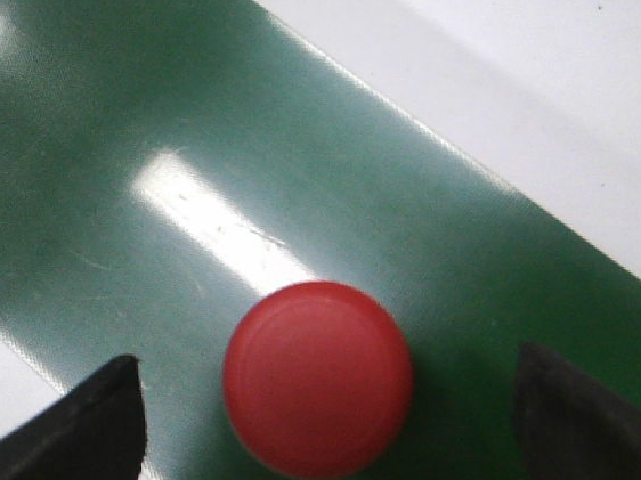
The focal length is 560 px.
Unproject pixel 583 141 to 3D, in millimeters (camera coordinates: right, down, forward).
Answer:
(125, -47, 269)

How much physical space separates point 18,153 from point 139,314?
77 millimetres

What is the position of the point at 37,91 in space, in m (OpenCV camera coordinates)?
(-0.106, -0.055, 0.212)

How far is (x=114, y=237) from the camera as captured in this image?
198 millimetres

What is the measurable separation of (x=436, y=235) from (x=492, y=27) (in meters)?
0.149

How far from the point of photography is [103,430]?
0.095m

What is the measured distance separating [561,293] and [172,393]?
13.1 centimetres

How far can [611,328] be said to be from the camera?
18.0cm

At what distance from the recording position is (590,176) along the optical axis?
0.265 m

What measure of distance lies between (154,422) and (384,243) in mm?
96

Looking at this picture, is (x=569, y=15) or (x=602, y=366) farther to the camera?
(x=569, y=15)

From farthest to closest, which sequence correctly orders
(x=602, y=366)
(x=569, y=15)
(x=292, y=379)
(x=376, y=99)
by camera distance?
(x=569, y=15)
(x=376, y=99)
(x=602, y=366)
(x=292, y=379)

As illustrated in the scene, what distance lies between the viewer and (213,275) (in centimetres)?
19.2

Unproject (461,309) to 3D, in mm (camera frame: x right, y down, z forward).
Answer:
(46, 23, 185)

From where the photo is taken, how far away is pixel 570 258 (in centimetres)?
18.5

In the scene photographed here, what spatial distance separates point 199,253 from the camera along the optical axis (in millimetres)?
194

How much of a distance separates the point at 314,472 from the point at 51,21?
0.193 metres

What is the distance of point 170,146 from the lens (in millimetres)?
203

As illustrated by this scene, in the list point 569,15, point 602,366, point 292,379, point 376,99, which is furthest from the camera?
point 569,15

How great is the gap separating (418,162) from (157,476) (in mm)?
134

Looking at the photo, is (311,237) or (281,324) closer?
(281,324)

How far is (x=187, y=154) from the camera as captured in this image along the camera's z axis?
202 mm
